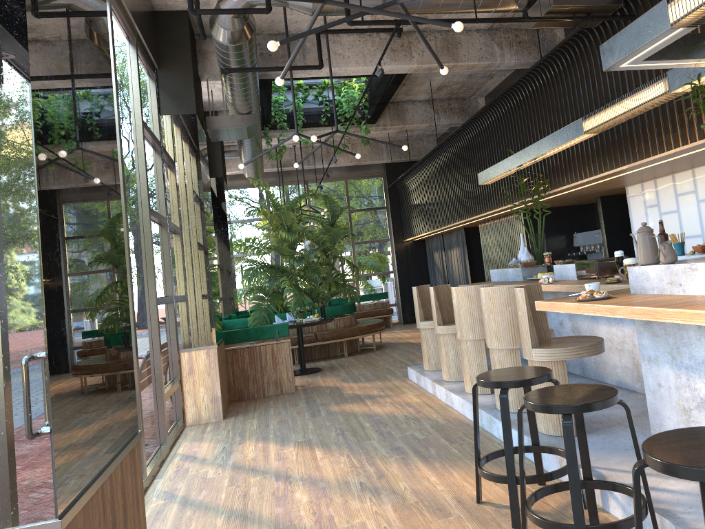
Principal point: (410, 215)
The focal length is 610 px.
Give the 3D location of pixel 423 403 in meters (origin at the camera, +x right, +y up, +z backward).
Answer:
(0.12, -1.85, -6.02)

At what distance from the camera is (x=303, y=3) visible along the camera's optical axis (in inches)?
196

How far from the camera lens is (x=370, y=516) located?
3.38m

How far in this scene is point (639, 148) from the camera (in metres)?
5.57

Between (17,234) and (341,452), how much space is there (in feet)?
11.6

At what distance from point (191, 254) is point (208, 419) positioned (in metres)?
1.73

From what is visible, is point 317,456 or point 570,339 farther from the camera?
point 317,456

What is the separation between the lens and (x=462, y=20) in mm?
5011

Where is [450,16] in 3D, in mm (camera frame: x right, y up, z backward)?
(501, 2529, -7755)

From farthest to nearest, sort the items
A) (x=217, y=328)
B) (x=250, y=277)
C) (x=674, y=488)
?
(x=250, y=277), (x=217, y=328), (x=674, y=488)

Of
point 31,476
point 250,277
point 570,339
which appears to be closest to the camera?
point 31,476

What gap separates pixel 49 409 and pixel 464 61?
286 inches

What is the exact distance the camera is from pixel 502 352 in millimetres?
4744

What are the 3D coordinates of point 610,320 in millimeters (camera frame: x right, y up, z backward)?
(1693, -890, -5181)

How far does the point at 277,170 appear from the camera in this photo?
1389 cm

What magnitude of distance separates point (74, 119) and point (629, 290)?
3.02m

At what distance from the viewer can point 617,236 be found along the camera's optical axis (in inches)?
335

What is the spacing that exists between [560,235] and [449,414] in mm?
4727

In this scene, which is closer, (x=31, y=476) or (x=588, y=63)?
(x=31, y=476)

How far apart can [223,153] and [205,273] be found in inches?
204

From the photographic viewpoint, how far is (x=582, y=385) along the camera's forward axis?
112 inches

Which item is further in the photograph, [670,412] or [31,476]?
[670,412]

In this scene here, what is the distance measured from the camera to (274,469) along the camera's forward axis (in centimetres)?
446
